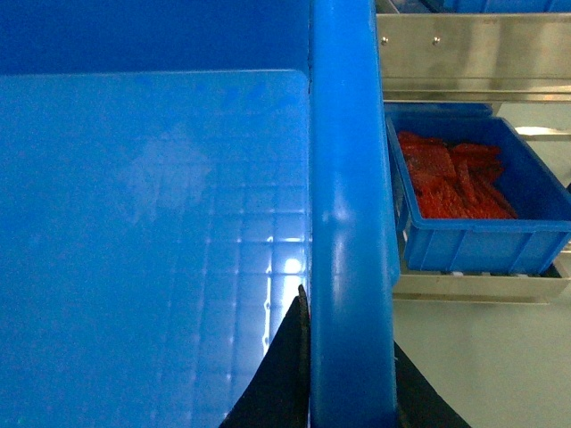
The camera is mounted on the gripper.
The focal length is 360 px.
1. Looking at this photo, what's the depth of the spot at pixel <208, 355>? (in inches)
8.5 in, roughly.
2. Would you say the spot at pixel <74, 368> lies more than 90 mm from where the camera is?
yep
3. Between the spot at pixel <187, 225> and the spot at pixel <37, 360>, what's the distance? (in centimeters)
Just about 12.5 cm.
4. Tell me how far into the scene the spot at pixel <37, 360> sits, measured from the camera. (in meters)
Looks like 0.223 m.
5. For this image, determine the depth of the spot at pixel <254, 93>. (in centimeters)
About 28.5 cm from the camera.
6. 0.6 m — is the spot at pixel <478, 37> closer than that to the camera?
yep
